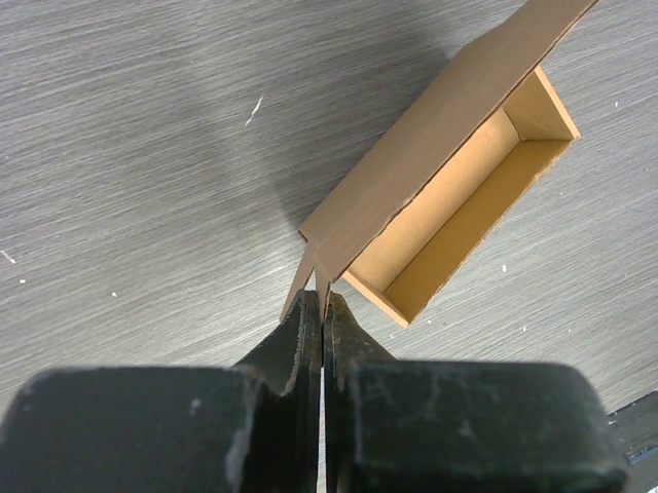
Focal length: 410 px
The distance between the camera and pixel (631, 353) comes out to thirty-nine centimetres.
From where the picture was taken, pixel (123, 152) is about twenty-six centimetres away.
The distance between the lens and pixel (15, 269) is twenty-six centimetres.
When pixel (70, 95) and pixel (607, 53) are compared by distance to the camera, the closer is pixel (70, 95).
The distance between the camera and pixel (87, 312) comes out to twenty-seven centimetres.
Pixel (485, 347) lies at roughly thirty-five centimetres from the camera.
The estimated distance from pixel (485, 347) to pixel (70, 95) is thirty-seven centimetres.
